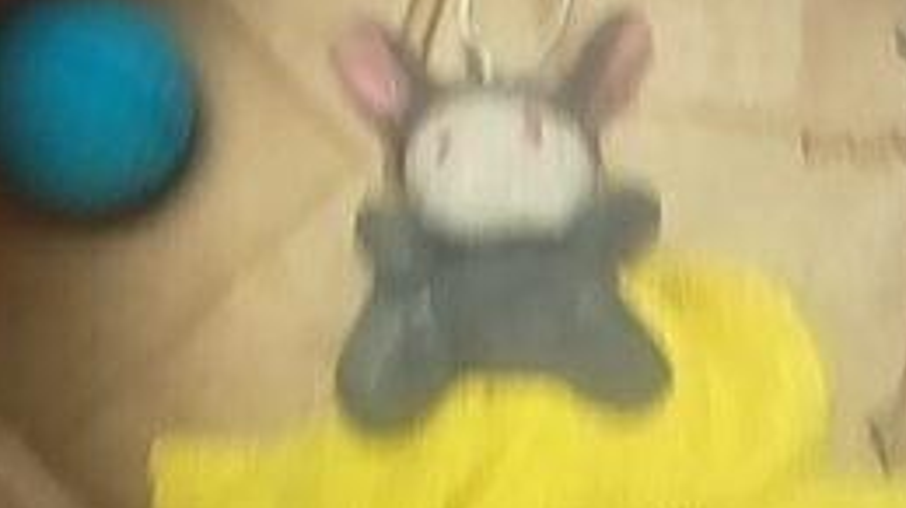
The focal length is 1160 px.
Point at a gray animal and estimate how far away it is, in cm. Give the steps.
Position in the image: (505, 236)
Edges: (358, 228), (659, 216)
Apparent size = √((659 − 358)² + (228 − 216)²) = 301 px
Physical size ≈ 5.3 cm
Depth = focal length × physical size / apparent size = 1160 × 5.3 / 301 = 20.4 cm
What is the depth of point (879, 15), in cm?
23.1
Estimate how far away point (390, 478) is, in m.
0.21
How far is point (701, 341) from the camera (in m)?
0.21
